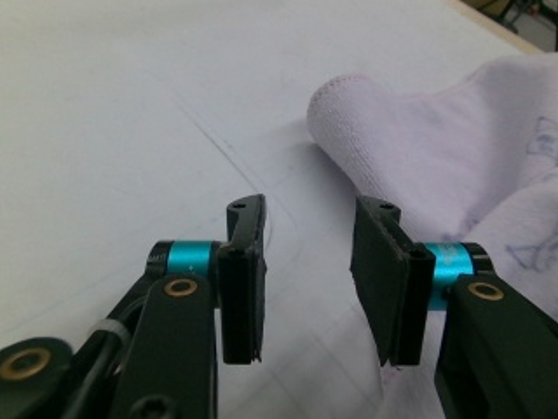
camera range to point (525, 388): 47 mm.
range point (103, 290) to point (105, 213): 30 mm.
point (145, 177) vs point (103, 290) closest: Point (103, 290).
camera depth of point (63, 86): 171 mm.
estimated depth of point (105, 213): 136 mm.
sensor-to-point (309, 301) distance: 136 mm.
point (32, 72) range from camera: 171 mm.
